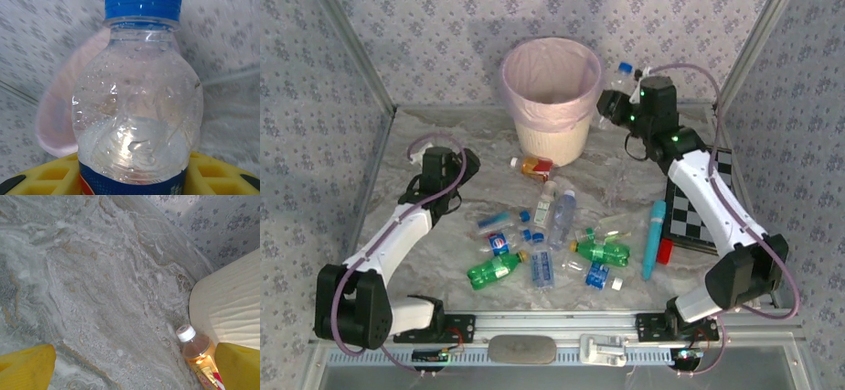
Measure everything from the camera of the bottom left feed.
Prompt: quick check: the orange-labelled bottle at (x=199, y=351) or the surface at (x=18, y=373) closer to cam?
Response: The surface at (x=18, y=373)

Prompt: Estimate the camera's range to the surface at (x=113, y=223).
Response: 32.1 cm

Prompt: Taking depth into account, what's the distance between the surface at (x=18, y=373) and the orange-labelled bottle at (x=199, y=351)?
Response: 25.9 cm

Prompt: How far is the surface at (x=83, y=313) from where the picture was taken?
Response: 23.8 cm

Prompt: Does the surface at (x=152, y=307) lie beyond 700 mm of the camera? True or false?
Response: False

